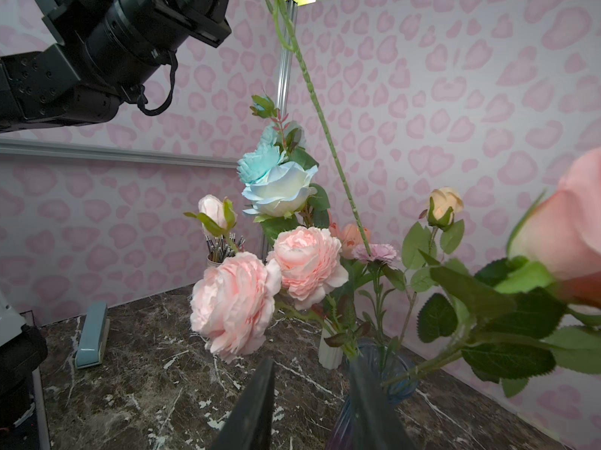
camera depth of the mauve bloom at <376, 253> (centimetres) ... 38.0
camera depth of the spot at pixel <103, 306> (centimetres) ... 62.1
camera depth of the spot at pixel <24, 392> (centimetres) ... 43.2
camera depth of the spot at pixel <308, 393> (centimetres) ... 54.8
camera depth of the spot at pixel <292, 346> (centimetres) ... 67.1
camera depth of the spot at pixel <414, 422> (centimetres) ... 51.3
